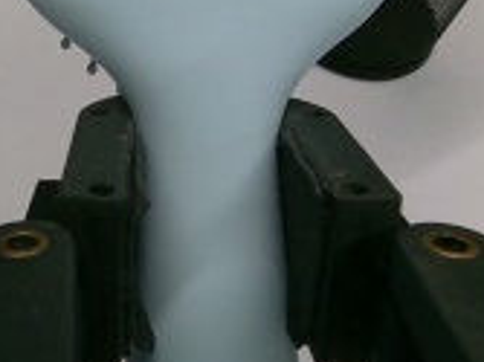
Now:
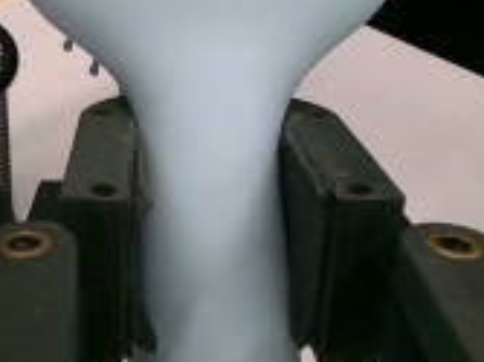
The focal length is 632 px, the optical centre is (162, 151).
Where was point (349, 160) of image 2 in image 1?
on the gripper
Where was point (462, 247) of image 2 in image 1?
on the gripper
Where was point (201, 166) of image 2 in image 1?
moved
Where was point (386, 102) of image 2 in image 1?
out of view
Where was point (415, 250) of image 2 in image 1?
on the gripper
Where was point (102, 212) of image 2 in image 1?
on the gripper
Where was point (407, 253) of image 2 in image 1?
on the gripper
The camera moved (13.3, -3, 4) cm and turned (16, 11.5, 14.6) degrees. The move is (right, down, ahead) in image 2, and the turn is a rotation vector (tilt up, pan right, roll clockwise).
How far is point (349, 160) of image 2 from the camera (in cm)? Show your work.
Same point in image 1: it moves with the camera, so can't triangulate
Depth: about 8.8 cm
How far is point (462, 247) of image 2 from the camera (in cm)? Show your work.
Same point in image 1: it moves with the camera, so can't triangulate
Depth: about 7.4 cm
